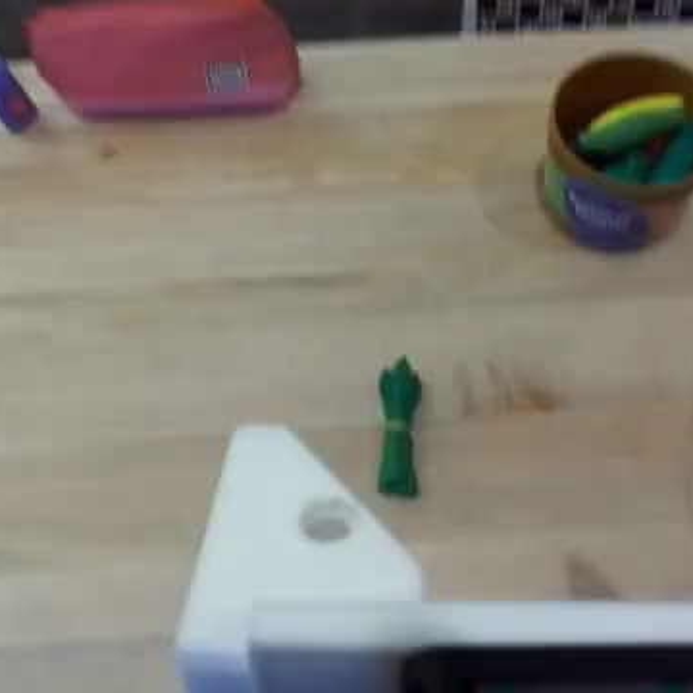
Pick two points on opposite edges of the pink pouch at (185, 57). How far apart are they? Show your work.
Actual size ≈ 24.3 cm
Opposite edges: (36, 61), (298, 54)
Size in the image = √((298 − 36)² + (61 − 54)²) = 262 px
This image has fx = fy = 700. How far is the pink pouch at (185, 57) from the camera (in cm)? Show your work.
Depth = focal length × actual size / size in the image = 700 × 24.3 / 262 = 64.9 cm
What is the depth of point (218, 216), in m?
0.657
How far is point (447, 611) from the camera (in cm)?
10.6
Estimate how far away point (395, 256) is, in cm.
63.3
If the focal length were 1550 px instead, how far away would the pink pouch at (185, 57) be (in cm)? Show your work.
Depth = focal length × actual size / size in the image = 1550 × 24.3 / 262 = 143.8 cm
